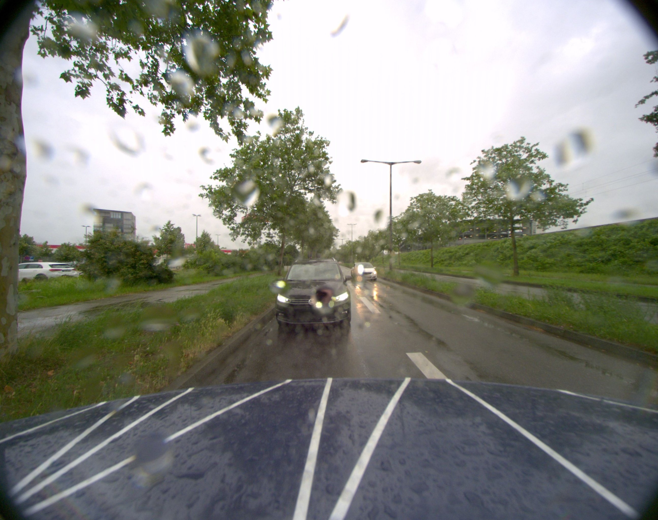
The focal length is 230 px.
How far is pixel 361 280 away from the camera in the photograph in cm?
1866

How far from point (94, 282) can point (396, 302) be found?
605 inches

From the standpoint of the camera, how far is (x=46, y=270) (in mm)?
15029

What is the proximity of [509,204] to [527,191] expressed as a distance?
5.96 ft

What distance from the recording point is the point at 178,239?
27.2m

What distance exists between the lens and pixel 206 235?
3486 centimetres

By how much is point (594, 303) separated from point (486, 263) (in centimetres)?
3835

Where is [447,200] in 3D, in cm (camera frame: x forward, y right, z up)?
(3220, 1631, 867)

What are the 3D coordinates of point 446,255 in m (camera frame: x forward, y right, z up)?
(57.31, 28.77, 1.65)

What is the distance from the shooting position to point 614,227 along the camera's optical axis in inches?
1019

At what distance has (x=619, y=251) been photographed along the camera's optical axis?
2214 cm

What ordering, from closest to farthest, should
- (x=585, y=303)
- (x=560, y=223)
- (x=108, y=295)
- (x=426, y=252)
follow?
(x=585, y=303), (x=108, y=295), (x=560, y=223), (x=426, y=252)

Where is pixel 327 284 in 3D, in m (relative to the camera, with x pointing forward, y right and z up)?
(5.83, -0.07, -0.55)

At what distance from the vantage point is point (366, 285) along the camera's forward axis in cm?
1516

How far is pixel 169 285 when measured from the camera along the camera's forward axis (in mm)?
15107

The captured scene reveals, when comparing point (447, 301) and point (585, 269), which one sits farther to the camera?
point (585, 269)

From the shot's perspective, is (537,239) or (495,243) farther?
(495,243)

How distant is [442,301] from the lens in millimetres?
8895

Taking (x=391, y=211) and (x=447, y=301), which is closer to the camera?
(x=447, y=301)

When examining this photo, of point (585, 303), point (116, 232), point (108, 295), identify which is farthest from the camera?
point (116, 232)

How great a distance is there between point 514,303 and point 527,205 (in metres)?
13.7

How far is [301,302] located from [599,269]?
30787mm

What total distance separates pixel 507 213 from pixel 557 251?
1715cm
